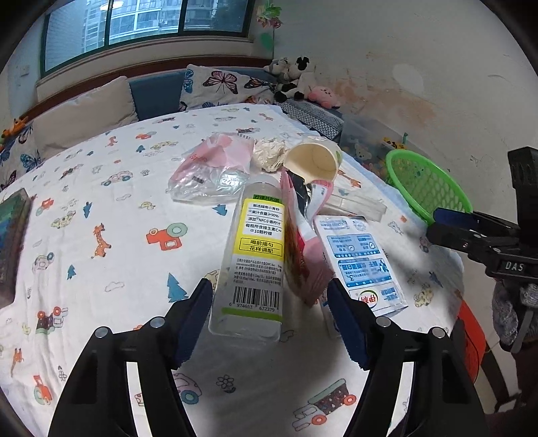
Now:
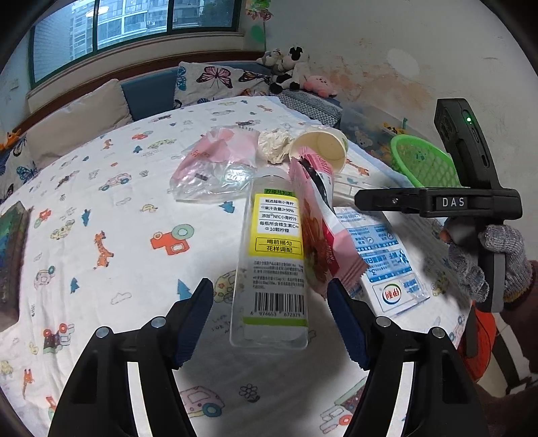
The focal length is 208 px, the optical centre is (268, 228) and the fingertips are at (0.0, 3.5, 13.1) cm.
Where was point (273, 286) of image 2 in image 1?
[252, 282]
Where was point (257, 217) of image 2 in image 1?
[244, 220]
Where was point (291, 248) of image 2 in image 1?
[272, 250]
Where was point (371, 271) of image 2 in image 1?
[349, 277]
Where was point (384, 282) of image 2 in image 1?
[361, 288]
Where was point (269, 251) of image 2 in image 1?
[251, 251]
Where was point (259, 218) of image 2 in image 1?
[245, 220]
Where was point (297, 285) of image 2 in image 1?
[274, 283]
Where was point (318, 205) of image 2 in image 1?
[295, 213]
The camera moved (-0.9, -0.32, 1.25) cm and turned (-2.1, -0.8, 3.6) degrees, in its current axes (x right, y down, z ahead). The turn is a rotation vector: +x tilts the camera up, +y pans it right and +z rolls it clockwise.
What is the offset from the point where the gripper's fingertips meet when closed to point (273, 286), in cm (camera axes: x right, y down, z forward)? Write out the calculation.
In image 1: (252, 282)
Lens distortion: small
Corrected for the turn = (252, 282) rotated by (2.1, 0.8, -3.6) degrees = (258, 275)
Shift in x = 258 − 273 = -15 px
Pixels from centre = 258 − 268 = -10 px
Depth = (focal length × move right − pixels from centre × move ahead) ÷ shift = (208 × (-0.9) − (-10) × 1.25) ÷ (-15) = (-187.2 − (-12.5)) ÷ (-15) = -174.7 ÷ (-15) = 11.6 cm
Right of the camera = (x − centre x) × depth ÷ focal length = (273 − 268) × 11.6 ÷ 208 = 0.3 cm
Down from the camera = (y − centre y) × depth ÷ focal length = (286 − 228) × 11.6 ÷ 208 = 3.2 cm
Offset = (right, down, depth) − fingertips = (0.3, 3.2, 11.6) − (0.0, 3.5, 13.1) = (0.3, -0.3, -1.5) cm
Between the fingers? yes
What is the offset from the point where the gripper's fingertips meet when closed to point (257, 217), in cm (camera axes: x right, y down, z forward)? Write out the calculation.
In image 1: (244, 220)
Lens distortion: small
Corrected for the turn = (244, 220) rotated by (2.1, 0.8, -3.6) degrees = (246, 214)
Shift in x = 246 − 257 = -11 px
Pixels from centre = 246 − 268 = -22 px
Depth = (focal length × move right − pixels from centre × move ahead) ÷ shift = (208 × (-0.9) − (-22) × 1.25) ÷ (-11) = (-187.2 − (-27.5)) ÷ (-11) = -159.7 ÷ (-11) = 14.5 cm
Right of the camera = (x − centre x) × depth ÷ focal length = (257 − 268) × 14.5 ÷ 208 = -0.8 cm
Down from the camera = (y − centre y) × depth ÷ focal length = (217 − 228) × 14.5 ÷ 208 = -0.8 cm
Offset = (right, down, depth) − fingertips = (-0.8, -0.8, 14.5) − (0.0, 3.5, 13.1) = (-0.8, -4.3, 1.4) cm
Between the fingers? no
